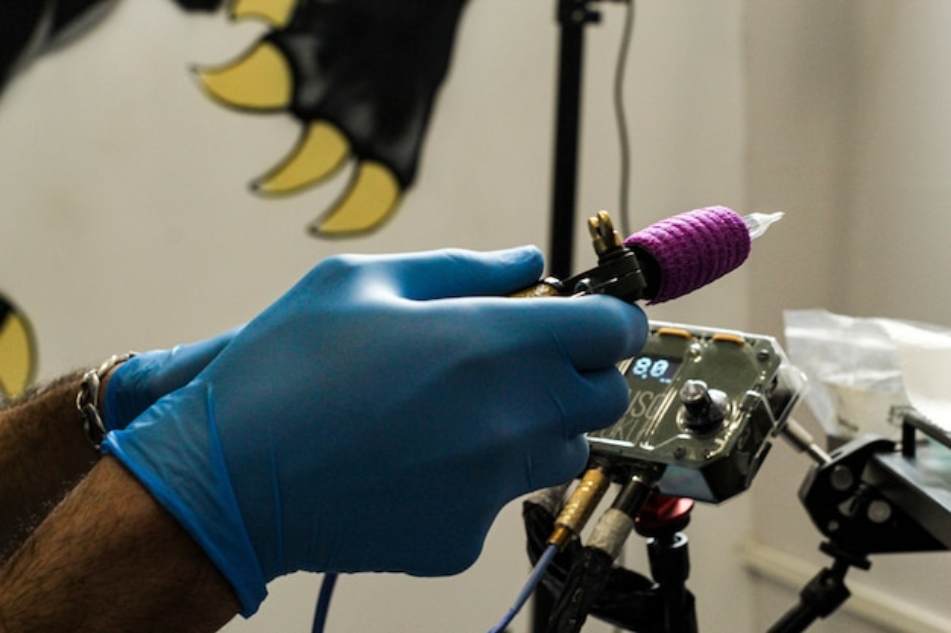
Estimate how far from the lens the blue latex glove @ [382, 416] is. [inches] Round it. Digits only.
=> 19
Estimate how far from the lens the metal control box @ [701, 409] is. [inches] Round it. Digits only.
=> 21
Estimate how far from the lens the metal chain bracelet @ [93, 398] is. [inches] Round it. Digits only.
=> 24
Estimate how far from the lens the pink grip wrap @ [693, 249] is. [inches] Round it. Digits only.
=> 19
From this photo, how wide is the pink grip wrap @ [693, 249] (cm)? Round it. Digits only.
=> 3
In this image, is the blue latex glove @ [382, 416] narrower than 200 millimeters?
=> yes
